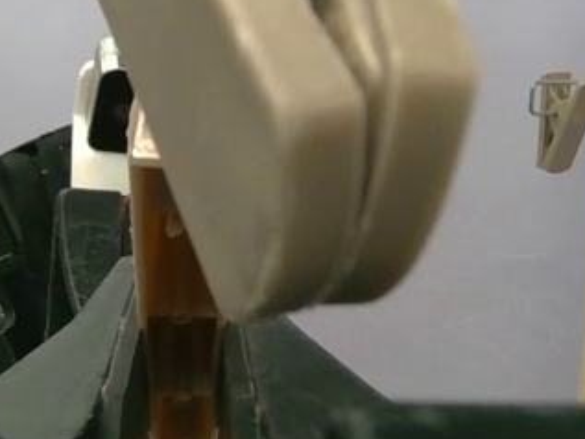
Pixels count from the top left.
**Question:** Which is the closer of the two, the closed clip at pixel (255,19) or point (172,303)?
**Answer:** closed clip at pixel (255,19)

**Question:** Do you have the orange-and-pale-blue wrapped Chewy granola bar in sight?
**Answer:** No

